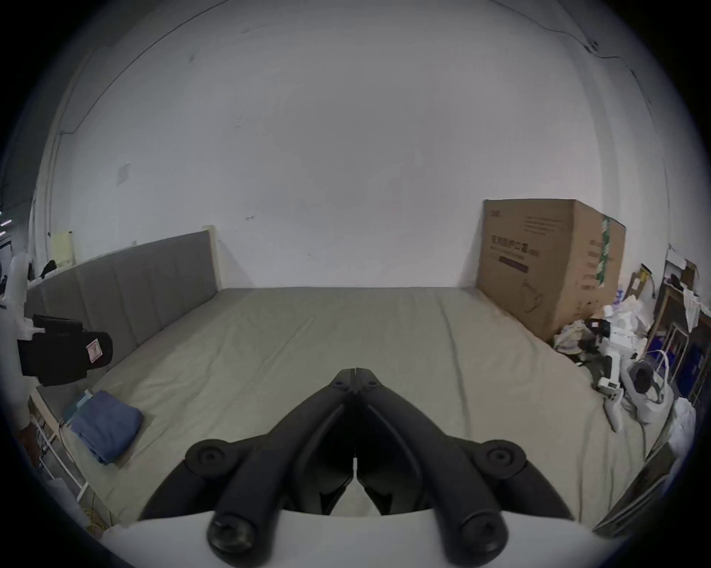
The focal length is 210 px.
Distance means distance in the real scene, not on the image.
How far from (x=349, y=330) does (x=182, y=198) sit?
1.287m

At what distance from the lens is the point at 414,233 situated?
1.004 meters

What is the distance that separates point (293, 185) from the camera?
939mm

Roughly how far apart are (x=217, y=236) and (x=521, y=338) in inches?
59.41

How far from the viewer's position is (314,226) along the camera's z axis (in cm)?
100.5

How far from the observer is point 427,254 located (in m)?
1.037

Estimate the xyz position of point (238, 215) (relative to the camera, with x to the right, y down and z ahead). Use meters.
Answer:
(-0.633, -0.374, 0.986)

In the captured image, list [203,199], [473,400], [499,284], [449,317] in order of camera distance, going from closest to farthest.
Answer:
[473,400] < [449,317] < [499,284] < [203,199]

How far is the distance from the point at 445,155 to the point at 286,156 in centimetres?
79.5

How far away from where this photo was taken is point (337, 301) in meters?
0.905

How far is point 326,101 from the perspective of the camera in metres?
0.783

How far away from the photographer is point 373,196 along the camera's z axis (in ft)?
3.116

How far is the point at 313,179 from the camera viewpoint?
0.928 metres

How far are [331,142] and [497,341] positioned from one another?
3.566 ft

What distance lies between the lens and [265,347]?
0.573m

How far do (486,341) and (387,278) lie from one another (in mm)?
607

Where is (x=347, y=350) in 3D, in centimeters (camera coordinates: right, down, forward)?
(-2.1, 18.5, 56.9)

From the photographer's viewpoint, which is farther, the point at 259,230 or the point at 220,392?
the point at 259,230

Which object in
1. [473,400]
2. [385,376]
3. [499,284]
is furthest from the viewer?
[499,284]

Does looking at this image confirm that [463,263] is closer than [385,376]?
No

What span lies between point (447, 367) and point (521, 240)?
0.633 m

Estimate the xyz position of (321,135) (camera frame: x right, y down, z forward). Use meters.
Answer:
(-0.162, -0.728, 0.852)

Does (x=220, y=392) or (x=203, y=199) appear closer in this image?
(x=220, y=392)
